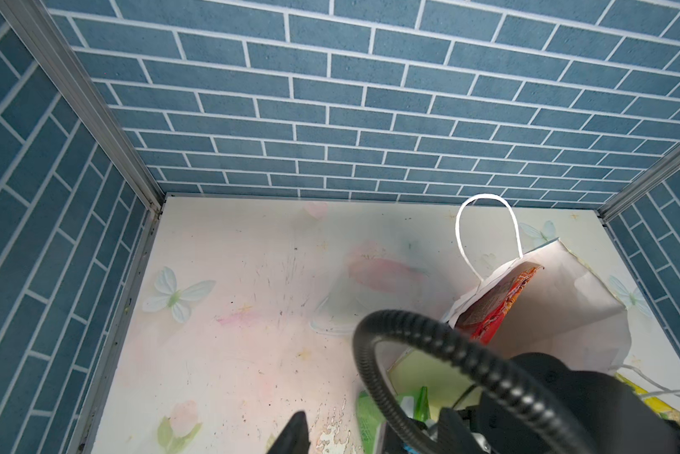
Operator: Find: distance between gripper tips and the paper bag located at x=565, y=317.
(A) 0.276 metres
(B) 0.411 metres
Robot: (B)
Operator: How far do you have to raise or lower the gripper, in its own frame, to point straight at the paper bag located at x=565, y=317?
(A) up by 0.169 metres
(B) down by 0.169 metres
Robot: (B)
